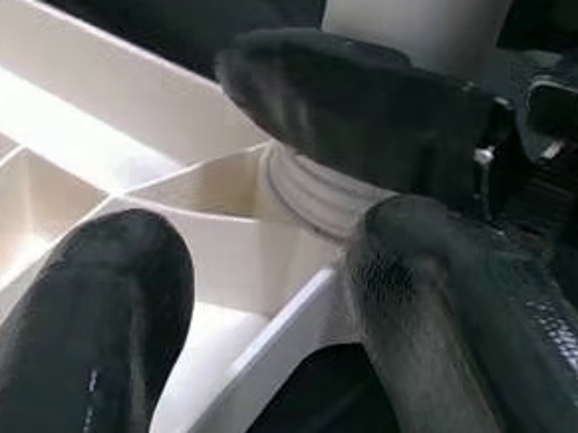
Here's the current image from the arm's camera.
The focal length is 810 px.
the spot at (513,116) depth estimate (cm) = 14.0
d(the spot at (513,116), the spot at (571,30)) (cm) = 1.6
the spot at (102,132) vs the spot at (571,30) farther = spot at (102,132)
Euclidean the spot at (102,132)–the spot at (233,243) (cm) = 8.0
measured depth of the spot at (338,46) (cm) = 15.3
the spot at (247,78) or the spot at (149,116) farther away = spot at (149,116)
